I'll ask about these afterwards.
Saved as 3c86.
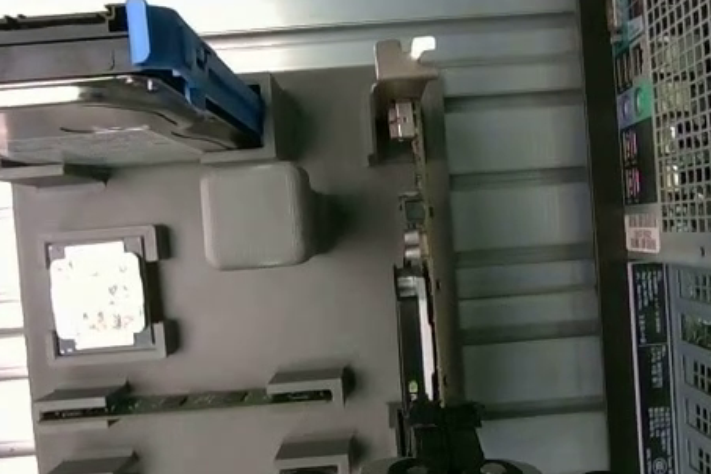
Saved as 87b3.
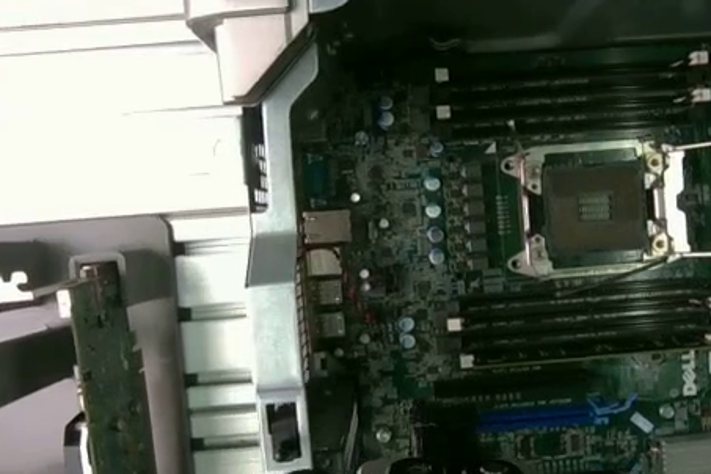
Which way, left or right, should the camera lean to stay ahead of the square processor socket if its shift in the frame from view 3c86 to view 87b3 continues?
right

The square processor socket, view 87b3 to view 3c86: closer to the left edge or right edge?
left edge

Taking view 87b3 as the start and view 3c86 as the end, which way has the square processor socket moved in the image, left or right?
left

